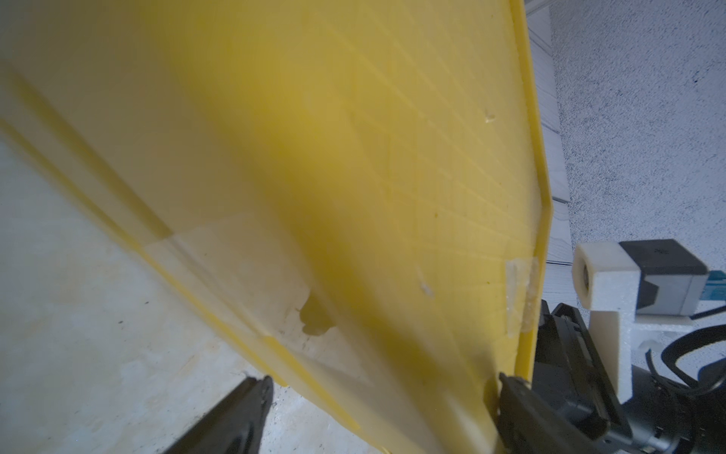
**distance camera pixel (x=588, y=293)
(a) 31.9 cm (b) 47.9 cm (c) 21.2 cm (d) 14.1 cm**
d

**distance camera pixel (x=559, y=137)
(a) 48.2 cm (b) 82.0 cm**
a

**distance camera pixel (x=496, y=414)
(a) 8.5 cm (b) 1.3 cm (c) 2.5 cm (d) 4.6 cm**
a

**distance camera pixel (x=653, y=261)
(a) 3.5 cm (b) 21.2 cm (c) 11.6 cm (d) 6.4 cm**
c

